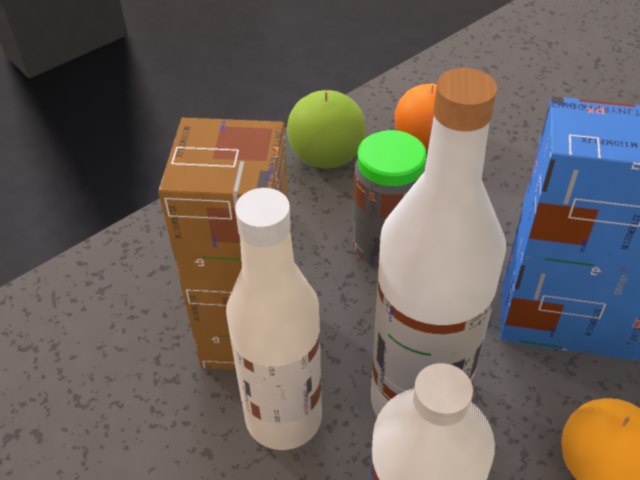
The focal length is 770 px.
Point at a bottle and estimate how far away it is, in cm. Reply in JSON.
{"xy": [433, 431], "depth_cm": 40.9}
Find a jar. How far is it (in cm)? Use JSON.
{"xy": [382, 185], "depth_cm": 62.4}
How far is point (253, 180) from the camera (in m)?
0.48
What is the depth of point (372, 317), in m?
0.66
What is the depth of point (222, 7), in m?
2.61
